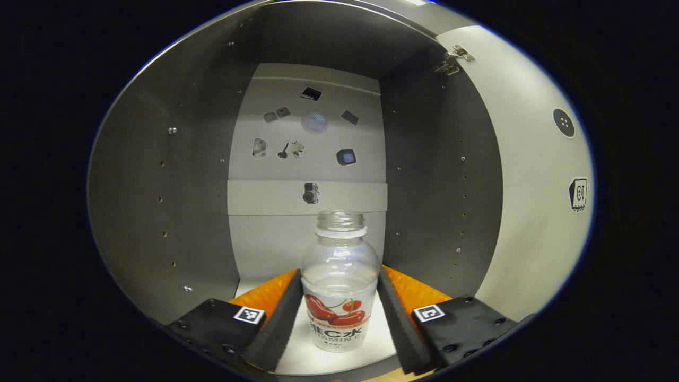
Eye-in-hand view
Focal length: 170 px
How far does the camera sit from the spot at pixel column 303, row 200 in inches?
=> 12.7in
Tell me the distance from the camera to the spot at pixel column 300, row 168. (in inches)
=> 12.9in
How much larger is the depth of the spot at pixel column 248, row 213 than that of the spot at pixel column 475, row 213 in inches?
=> 4.1in
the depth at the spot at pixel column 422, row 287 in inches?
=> 3.6in
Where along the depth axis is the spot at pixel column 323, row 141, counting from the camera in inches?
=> 13.7in
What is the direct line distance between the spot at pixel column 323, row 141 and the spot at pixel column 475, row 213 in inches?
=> 12.7in
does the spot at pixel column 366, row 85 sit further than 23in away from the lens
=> no
